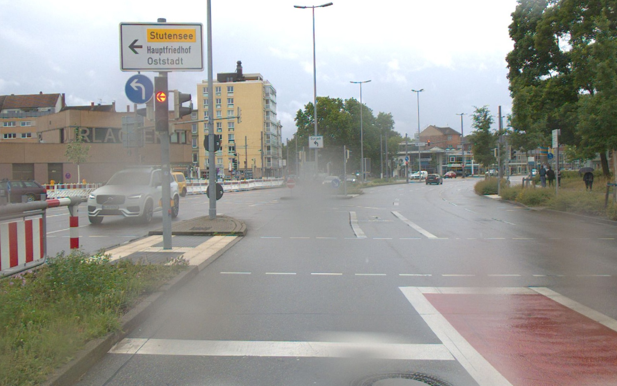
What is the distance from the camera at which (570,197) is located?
2573cm

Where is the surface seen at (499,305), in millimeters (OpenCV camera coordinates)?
(2254, 1268, 7497)

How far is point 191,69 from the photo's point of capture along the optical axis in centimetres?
1299

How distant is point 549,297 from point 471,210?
64.0ft

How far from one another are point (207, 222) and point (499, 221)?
9.75m

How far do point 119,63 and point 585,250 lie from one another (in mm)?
10278

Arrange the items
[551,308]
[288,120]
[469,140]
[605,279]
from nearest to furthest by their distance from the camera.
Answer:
[551,308]
[605,279]
[288,120]
[469,140]

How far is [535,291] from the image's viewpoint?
851cm

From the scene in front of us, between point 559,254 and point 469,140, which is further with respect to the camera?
point 469,140

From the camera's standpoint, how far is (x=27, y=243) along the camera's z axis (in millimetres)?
7885

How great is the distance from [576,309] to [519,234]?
9975mm

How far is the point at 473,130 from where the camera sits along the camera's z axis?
174 ft

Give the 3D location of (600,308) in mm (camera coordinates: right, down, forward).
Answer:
(3399, 1285, 7406)

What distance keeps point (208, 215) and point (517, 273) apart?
14150mm

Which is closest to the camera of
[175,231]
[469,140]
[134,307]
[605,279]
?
[134,307]

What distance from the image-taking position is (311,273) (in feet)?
32.7

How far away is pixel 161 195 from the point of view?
855 inches

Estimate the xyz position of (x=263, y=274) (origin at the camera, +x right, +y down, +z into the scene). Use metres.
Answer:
(-0.70, 1.21, 9.87)

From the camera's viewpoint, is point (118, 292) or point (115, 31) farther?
point (115, 31)

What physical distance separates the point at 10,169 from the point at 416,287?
52.9m

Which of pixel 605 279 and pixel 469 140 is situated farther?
pixel 469 140

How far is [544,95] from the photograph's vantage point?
46920mm

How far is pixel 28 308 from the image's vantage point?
229 inches
